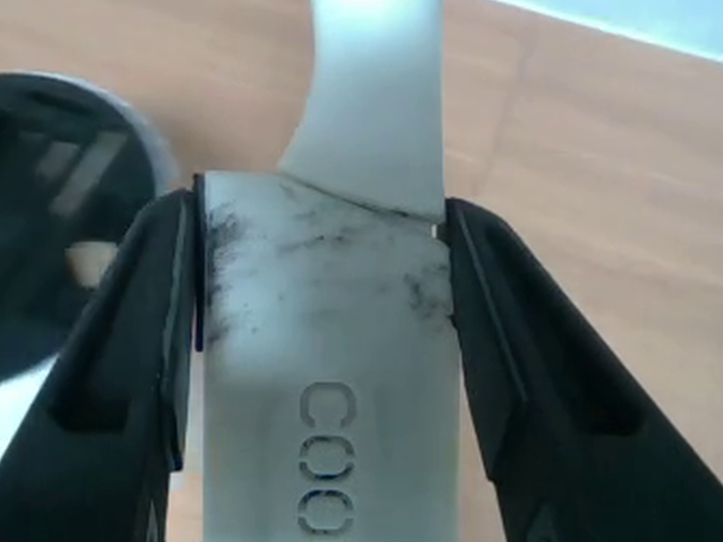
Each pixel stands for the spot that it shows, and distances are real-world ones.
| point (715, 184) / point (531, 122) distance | 135 millimetres |
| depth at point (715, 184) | 539 millimetres |
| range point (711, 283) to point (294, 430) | 429 millimetres |
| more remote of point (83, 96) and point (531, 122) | Point (531, 122) |
